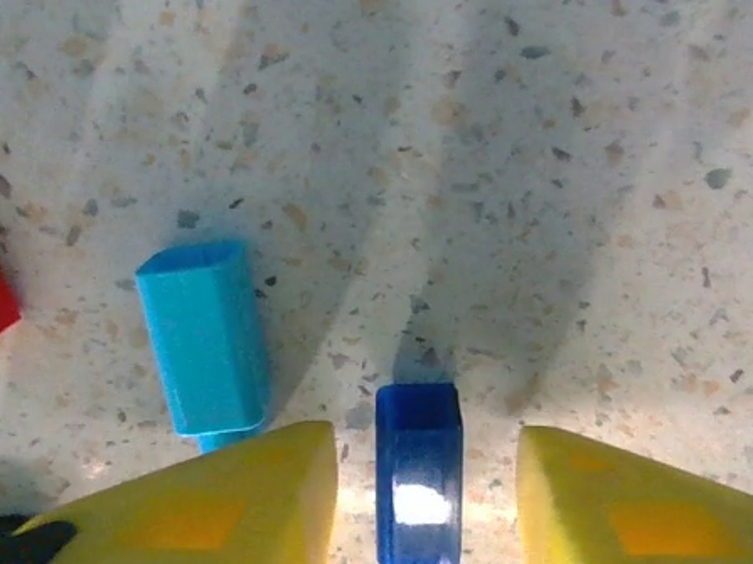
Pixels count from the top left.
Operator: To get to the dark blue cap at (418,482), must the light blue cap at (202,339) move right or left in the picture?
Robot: Right.
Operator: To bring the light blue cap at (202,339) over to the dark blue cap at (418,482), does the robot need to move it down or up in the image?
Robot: Down.
